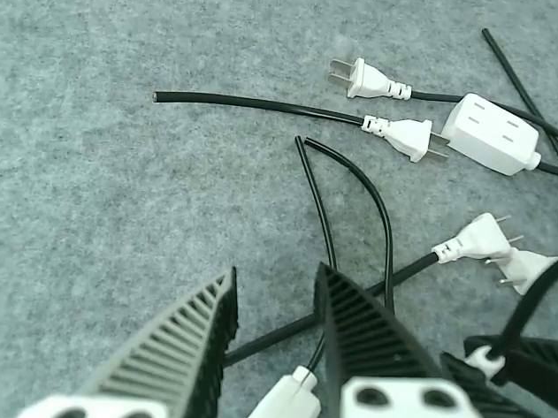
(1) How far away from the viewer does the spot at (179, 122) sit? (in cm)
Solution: Around 22.6 cm
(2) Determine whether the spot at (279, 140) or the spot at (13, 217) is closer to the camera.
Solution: The spot at (13, 217)
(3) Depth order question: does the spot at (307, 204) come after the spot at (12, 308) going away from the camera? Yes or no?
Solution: Yes
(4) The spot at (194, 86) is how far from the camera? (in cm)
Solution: Around 23.8 cm
